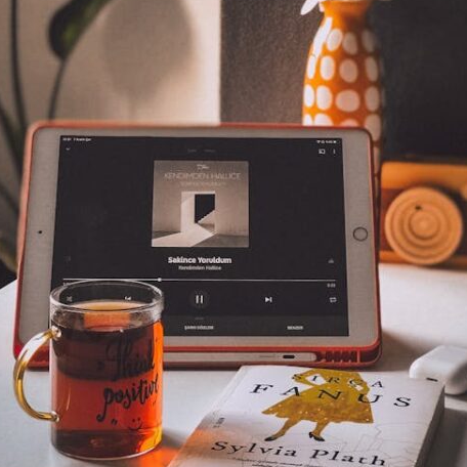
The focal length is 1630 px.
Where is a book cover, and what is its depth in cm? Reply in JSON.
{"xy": [309, 446], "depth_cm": 95.5}
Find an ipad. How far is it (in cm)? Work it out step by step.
Position in the image: (211, 236)
Endpoints: (24, 196), (374, 269)
Span in the image = sqrt((374 - 24)^2 + (269 - 196)^2) = 358 px
Actual span: about 24.7 cm
Distance = focal length * actual span / span in the image = 1630 * 24.7 / 358 = 112.5 cm
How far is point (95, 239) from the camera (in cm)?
112.2
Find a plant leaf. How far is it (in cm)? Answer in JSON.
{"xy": [90, 0], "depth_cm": 158.9}
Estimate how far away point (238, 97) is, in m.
1.45
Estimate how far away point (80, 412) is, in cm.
97.3
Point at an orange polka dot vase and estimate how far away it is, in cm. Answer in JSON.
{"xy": [345, 48], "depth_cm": 133.4}
